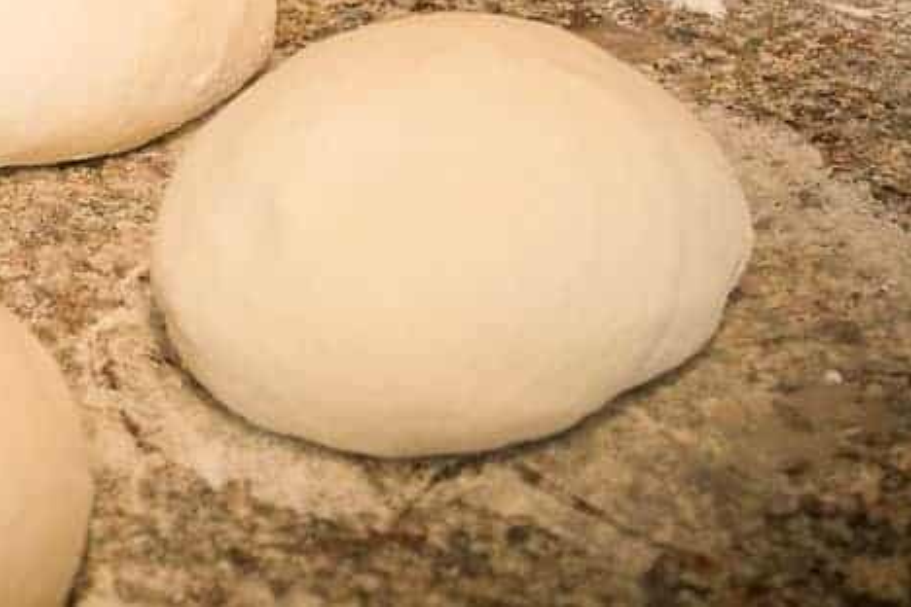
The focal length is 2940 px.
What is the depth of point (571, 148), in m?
0.610
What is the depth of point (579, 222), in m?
0.602
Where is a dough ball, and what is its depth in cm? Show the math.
Position in the image: (446, 236)
Endpoints: (154, 271), (746, 205)
Span in pixels = sqrt((746 - 154)^2 + (271 - 205)^2) = 596 px
Actual span ≈ 12.3 cm
Distance from the camera = focal length * actual span / span in pixels = 2940 * 12.3 / 596 = 60.7 cm
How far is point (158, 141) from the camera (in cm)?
68.1
